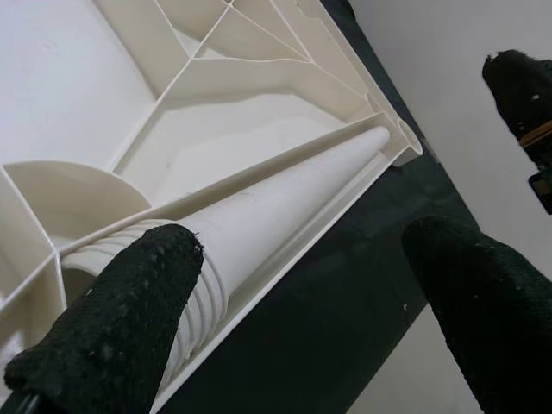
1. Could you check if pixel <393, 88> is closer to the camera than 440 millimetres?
No.
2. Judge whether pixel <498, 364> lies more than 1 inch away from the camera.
Yes.
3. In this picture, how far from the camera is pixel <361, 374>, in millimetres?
237 millimetres.
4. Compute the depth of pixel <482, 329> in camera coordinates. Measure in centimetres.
6.8 centimetres.
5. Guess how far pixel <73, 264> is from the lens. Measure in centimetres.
9.9 centimetres.
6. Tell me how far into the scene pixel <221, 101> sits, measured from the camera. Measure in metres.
0.246 metres.
